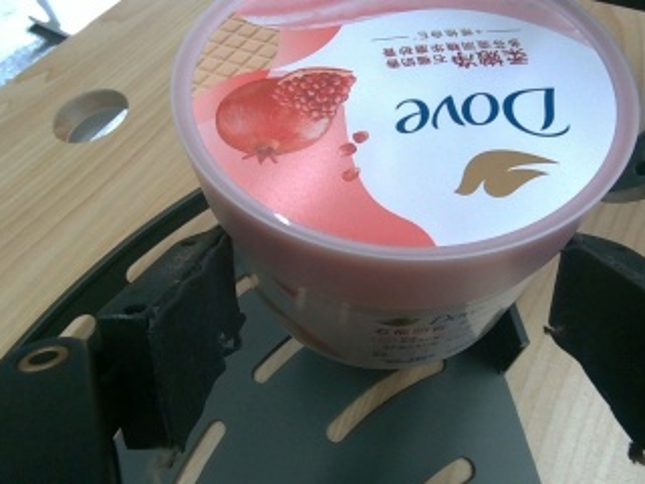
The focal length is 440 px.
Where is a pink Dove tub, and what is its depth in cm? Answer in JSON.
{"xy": [410, 154], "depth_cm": 7.0}
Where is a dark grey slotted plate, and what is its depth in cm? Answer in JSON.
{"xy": [448, 420], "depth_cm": 17.3}
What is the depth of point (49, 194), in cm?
25.3
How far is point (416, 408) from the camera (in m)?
0.176
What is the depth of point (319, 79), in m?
0.078
